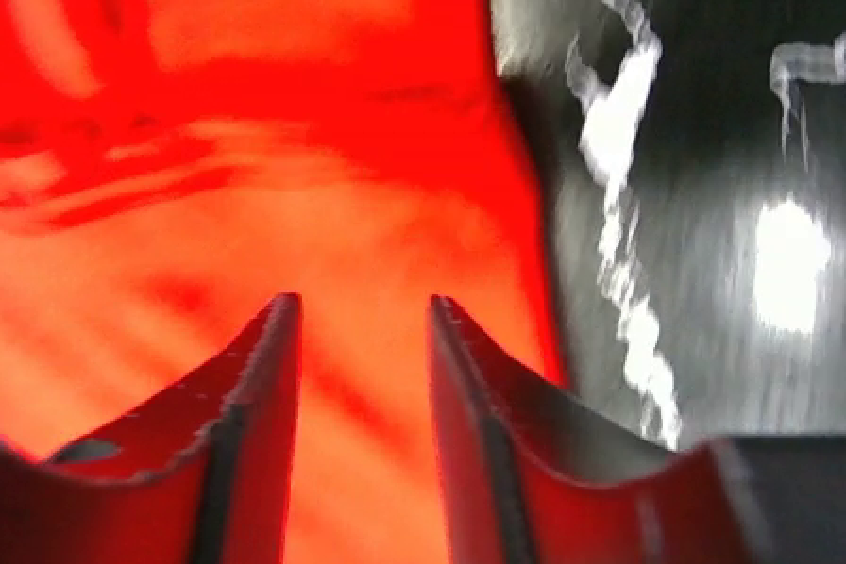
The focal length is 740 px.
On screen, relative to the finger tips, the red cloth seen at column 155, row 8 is higher.
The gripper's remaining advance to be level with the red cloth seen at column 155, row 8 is 0.085 m.
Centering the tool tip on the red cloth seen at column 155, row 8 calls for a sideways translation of 0.054 m to the left.
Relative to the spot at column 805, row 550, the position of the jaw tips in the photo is higher.
